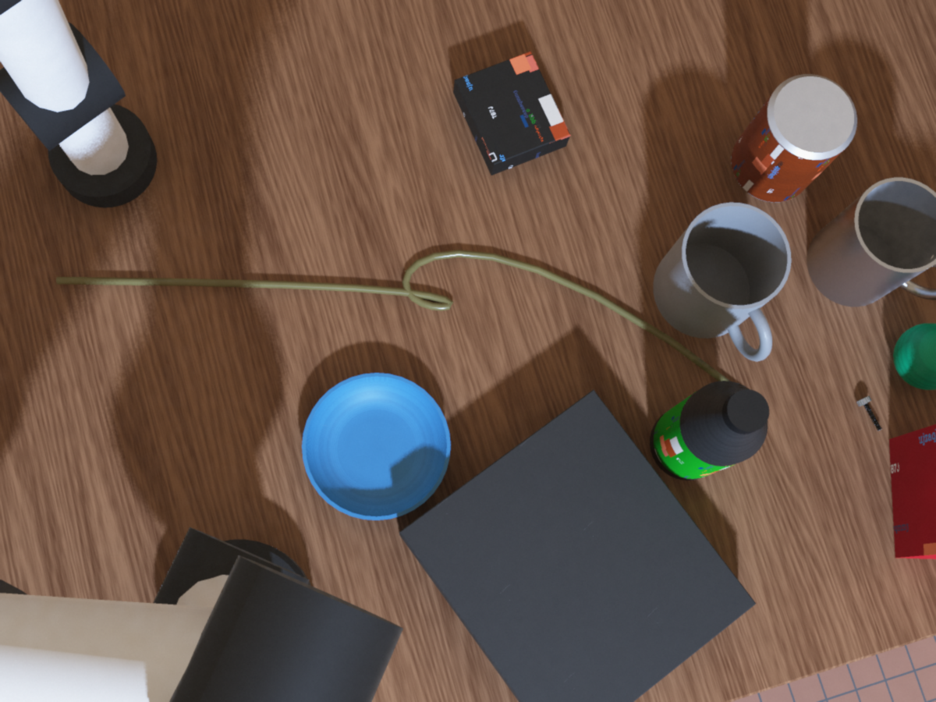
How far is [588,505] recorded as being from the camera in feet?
2.99

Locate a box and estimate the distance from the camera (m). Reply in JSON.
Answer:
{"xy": [577, 565], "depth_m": 0.901}

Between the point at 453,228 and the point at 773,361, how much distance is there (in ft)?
0.98

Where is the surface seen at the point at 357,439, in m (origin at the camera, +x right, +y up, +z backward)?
(-0.091, -0.073, -0.952)

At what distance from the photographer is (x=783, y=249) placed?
91.2cm

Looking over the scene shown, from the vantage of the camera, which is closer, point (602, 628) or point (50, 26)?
point (50, 26)

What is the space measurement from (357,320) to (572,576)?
27.9 cm

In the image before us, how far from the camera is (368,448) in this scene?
951mm

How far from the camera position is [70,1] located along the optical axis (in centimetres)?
102.3

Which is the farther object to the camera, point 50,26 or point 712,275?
point 712,275

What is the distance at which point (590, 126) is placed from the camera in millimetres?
1029

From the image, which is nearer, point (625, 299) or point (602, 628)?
point (602, 628)

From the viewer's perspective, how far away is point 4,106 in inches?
39.30

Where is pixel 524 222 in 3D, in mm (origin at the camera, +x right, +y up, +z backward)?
(49, 112, -1006)

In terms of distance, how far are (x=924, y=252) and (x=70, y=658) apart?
28.42 inches

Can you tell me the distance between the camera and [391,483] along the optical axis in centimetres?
94.6

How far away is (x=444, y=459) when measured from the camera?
3.070 feet

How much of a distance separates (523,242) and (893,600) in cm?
43.2
